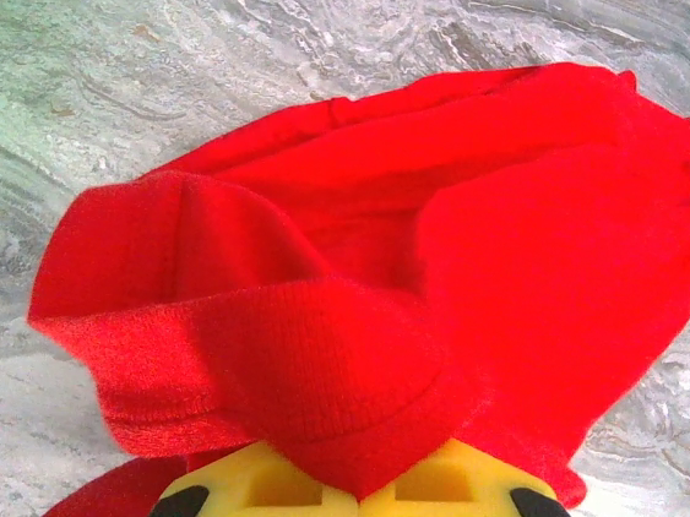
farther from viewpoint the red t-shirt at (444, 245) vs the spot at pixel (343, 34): spot at pixel (343, 34)
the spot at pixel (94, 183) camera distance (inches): 8.7
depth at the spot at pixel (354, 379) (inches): 2.7
